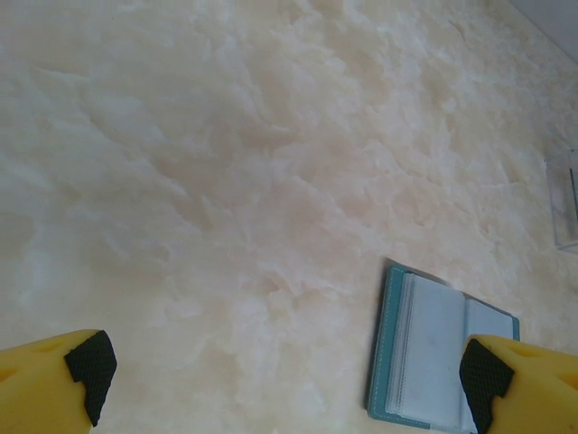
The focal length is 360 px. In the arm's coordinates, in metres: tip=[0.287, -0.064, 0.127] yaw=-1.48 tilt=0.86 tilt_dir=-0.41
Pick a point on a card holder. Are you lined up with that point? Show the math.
Card holder: pixel (424, 357)
Spot straight below the gripper: (182, 333)
Offset right in the picture: about 0.164 m
Offset up in the picture: about -0.018 m
Picture right, in the arm's axes = (cos(yaw), sin(yaw)) = (cos(-1.48), sin(-1.48)) = (0.091, -0.996)
Picture up, in the arm's axes = (-sin(yaw), cos(yaw)) = (0.996, 0.091)
Move = offset right * picture right + offset up * picture up = 0.164 * (0.091, -0.996) + (-0.018) * (0.996, 0.091) = (-0.003, -0.165) m
Goal = tip + move = (0.287, -0.064) + (-0.003, -0.165) = (0.284, -0.229) m
Distance to move = sqrt((-0.003)^2 + (-0.165)^2) = 0.165 m
Lined up (within 0.02 m)? 0.165 >= 0.02, so no
